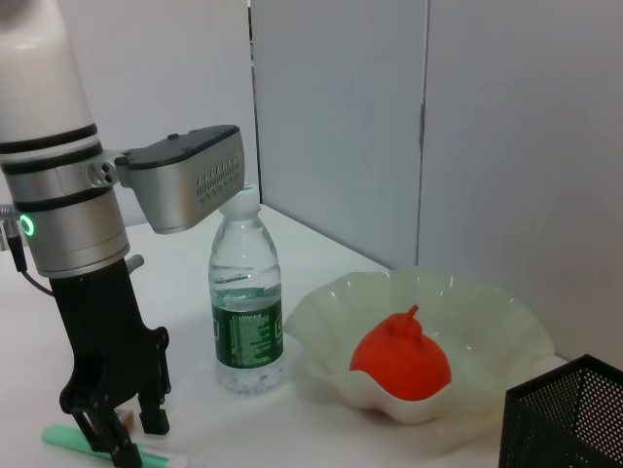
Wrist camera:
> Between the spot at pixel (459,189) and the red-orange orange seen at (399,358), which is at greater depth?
the spot at pixel (459,189)
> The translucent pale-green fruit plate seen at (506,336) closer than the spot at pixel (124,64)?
yep
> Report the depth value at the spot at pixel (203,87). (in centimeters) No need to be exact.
roughly 92 cm
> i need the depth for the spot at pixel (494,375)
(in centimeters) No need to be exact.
roughly 51 cm
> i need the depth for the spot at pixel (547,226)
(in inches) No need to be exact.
roughly 21 in
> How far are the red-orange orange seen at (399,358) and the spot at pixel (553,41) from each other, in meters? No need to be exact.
roughly 0.29 m
